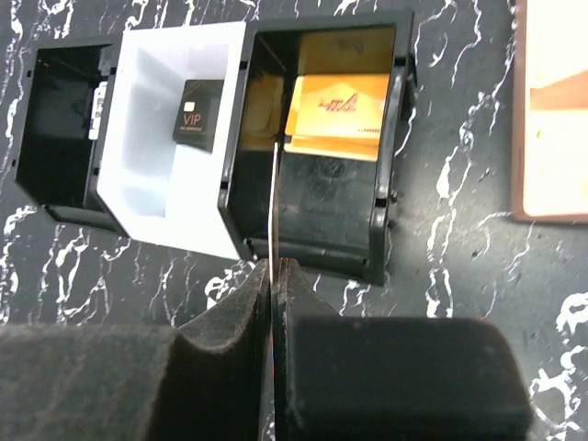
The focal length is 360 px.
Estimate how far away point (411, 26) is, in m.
0.221
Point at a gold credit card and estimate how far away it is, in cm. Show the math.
Location: (333, 106)
Edge pixels: (335, 137), (339, 75)
Span in the image = sqrt((339 - 335)^2 + (137 - 75)^2) = 62 px
Real span ≈ 5.3 cm
Depth = focal length * real span / span in the image = 360 * 5.3 / 62 = 30.8 cm
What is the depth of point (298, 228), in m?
0.317
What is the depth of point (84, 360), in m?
0.031
